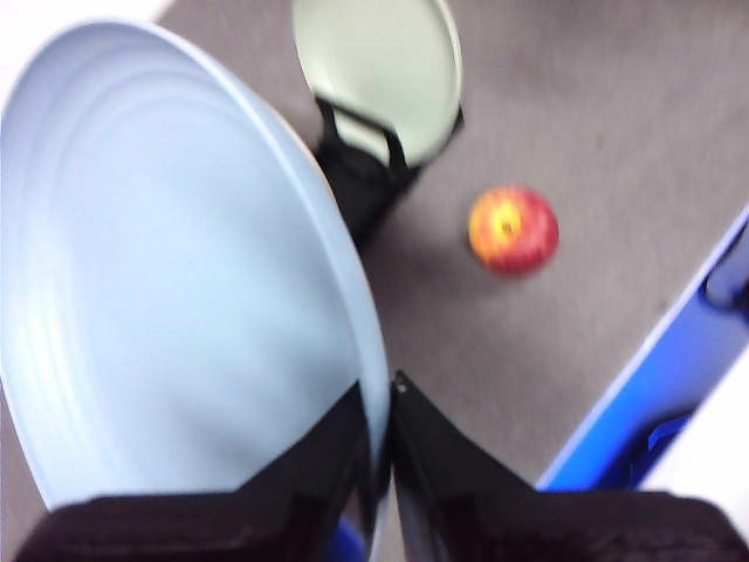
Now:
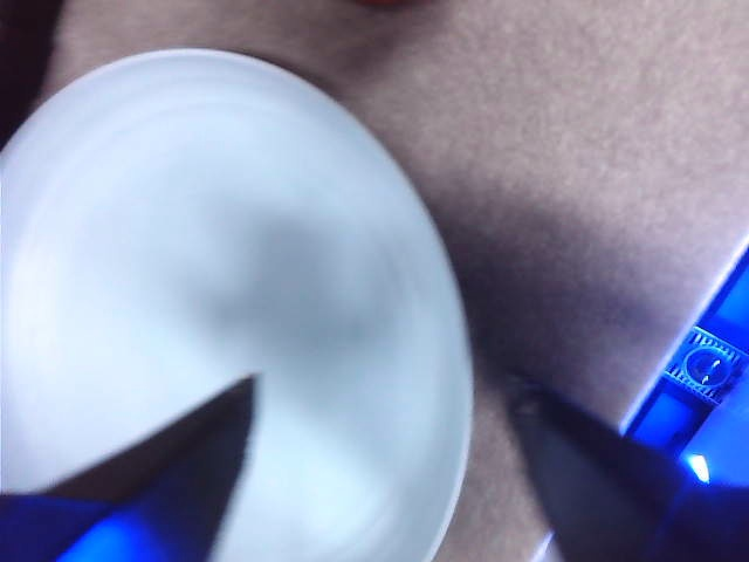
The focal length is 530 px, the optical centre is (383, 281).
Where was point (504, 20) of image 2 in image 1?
[551, 293]
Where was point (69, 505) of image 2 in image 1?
on the gripper
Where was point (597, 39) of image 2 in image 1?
[583, 307]
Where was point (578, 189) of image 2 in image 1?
[572, 355]
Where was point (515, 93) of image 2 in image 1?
[552, 318]
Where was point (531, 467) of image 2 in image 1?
on the gripper
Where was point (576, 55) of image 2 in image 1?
[575, 311]
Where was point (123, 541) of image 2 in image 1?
on the gripper
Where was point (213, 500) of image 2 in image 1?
on the gripper
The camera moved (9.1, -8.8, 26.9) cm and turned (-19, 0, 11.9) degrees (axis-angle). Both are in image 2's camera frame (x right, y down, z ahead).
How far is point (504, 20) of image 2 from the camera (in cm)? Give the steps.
Match in image 1: (551, 293)
Lens distortion: small
With the camera's turn undone = (551, 293) rotated by (19, 0, -11.9) degrees = (541, 75)
Disparity in y = 75 − 20 = 55 px
Pixels from centre = 75 − 281 = -206 px
Depth = (focal length × move down − pixels from centre × move ahead) ÷ disparity = (530 × (-8.8) − (-206) × 26.9) ÷ 55 = (-4664 − (-5541.4)) ÷ 55 = 877.4 ÷ 55 = 16.0 cm
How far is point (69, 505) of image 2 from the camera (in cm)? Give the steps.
Match in image 1: it moves with the camera, so can't triangulate
Depth by eye ≈ 6.1 cm
